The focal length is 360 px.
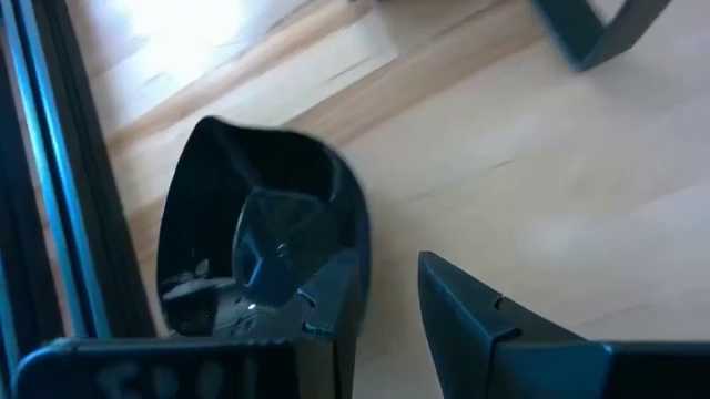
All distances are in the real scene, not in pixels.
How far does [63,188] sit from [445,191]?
167 mm

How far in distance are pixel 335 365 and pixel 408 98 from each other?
0.101m

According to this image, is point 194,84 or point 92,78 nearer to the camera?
point 194,84

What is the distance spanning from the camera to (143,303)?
0.162 metres

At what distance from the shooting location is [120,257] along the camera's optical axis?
162 mm

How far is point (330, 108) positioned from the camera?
0.145m

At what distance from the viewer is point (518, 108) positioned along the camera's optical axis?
0.406 feet

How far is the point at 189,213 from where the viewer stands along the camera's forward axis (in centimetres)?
14.9

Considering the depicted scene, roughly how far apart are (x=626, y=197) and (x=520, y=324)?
7.7cm

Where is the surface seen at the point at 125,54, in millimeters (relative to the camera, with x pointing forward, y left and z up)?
(183, 120, 76)

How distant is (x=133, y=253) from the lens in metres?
0.168

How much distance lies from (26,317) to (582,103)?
0.811ft

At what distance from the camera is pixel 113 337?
0.479 feet

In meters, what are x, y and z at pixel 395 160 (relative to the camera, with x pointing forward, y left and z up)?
(0.135, -0.014, 0.016)

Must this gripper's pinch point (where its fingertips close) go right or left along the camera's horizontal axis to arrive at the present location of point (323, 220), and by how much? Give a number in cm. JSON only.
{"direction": "left", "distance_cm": 2.3}

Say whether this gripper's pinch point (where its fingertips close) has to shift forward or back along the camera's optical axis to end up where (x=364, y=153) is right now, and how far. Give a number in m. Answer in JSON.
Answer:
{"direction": "forward", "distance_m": 0.030}

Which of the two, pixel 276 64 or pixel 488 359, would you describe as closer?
pixel 488 359

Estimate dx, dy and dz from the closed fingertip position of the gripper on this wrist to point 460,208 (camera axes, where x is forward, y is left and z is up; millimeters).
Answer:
(17, -26, 17)

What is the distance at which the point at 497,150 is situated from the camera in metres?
0.125

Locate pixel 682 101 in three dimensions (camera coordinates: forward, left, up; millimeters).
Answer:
(110, -100, 31)

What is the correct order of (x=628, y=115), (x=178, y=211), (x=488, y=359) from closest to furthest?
(x=488, y=359)
(x=628, y=115)
(x=178, y=211)

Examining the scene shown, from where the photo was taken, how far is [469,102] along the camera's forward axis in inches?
5.08

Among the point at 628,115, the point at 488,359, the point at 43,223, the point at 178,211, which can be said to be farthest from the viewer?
the point at 43,223

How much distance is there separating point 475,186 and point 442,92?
0.037 metres

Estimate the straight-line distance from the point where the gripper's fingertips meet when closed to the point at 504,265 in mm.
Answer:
41

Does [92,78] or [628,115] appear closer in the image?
[628,115]

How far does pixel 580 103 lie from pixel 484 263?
62mm
